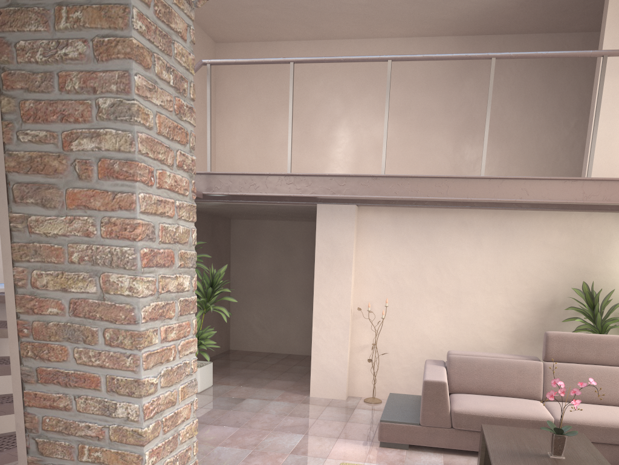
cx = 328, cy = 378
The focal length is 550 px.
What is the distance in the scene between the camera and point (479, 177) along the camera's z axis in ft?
15.5

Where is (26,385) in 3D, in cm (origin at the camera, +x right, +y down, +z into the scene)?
(-96, 2, 174)

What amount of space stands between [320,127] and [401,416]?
15.4ft

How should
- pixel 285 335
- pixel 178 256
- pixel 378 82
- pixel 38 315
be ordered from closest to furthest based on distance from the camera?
pixel 38 315 → pixel 178 256 → pixel 378 82 → pixel 285 335

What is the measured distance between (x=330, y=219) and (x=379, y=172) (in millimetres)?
2161

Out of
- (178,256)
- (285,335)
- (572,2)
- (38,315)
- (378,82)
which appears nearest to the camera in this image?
(38,315)

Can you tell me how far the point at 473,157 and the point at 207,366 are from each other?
14.1ft

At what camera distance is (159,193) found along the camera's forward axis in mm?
1675

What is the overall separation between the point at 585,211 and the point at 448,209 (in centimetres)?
129

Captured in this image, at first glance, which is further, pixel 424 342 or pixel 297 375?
pixel 297 375

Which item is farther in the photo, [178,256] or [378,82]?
[378,82]

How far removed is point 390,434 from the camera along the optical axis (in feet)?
14.4

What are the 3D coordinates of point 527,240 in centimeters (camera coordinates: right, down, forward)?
(198, -137, 544)

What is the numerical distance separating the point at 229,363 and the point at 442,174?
3823 mm

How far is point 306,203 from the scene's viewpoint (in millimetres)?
5741

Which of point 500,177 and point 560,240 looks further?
point 560,240

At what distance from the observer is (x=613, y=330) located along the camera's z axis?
545 centimetres

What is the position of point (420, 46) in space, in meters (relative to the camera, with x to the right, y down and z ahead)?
(1.17, -4.19, 6.92)

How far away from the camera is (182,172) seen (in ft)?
5.94

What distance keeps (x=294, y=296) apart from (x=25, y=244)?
689cm

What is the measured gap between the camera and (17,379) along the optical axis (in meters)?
1.73

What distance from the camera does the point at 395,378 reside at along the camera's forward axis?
597 centimetres

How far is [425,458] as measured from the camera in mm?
4242
